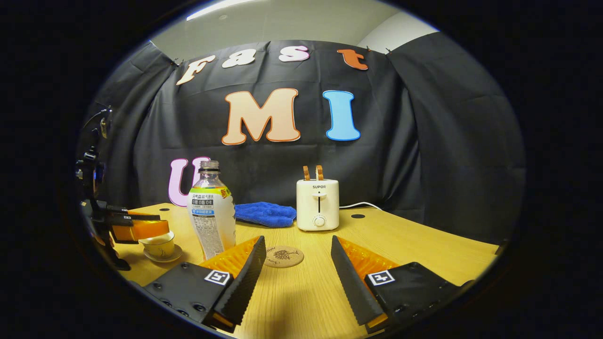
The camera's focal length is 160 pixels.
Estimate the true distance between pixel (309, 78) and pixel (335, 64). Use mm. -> Just about 266 mm.
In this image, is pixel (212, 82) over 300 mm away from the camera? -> Yes.
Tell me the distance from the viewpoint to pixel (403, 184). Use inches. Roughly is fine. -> Depth: 30 in.
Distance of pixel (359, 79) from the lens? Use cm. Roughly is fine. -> Estimated at 79 cm.
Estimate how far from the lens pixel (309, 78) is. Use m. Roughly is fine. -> That's 0.79 m.
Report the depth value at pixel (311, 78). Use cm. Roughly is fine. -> Pixel (311, 78) sits about 79 cm away.
